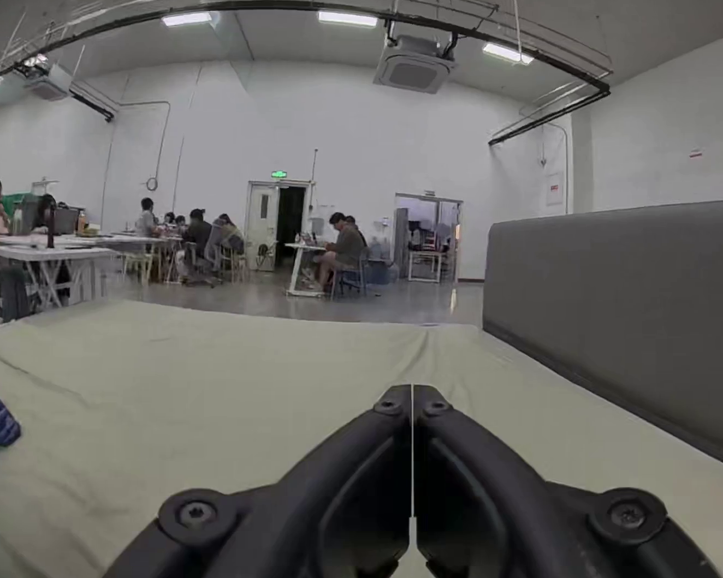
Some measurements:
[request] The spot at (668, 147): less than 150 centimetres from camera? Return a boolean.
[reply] False
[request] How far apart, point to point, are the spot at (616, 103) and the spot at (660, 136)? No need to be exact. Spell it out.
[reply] One hundred seventy-four centimetres
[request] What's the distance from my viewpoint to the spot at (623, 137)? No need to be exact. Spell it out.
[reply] Four hundred eighty-two centimetres
